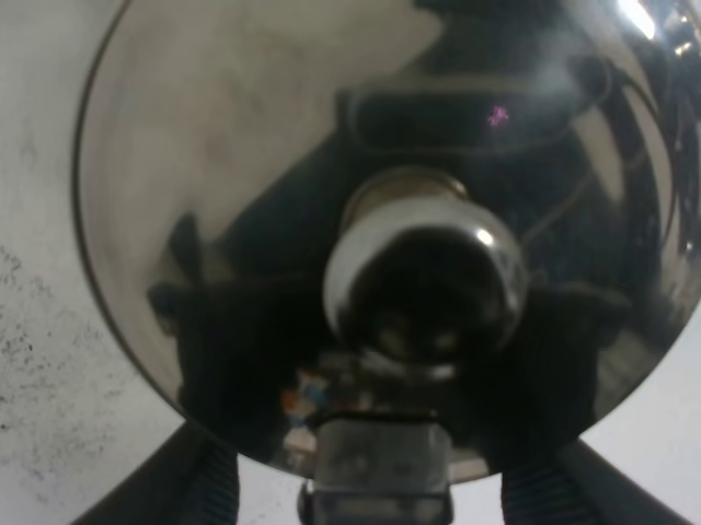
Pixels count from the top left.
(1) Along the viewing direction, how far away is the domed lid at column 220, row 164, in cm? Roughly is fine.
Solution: 7 cm
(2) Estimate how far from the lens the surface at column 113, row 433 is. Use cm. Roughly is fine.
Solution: 19 cm
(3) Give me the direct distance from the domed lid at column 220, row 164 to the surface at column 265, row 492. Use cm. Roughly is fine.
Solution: 15 cm
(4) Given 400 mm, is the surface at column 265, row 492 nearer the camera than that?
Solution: yes
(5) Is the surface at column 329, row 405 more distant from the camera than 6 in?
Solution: no
